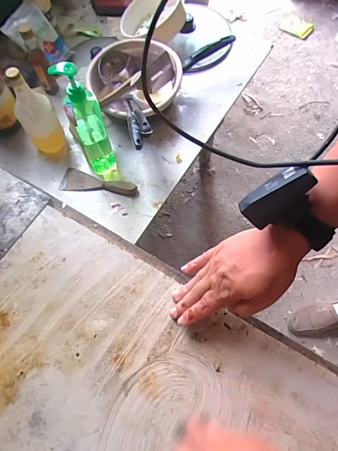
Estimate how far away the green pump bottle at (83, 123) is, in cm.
68.1
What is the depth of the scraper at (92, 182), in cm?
76.4
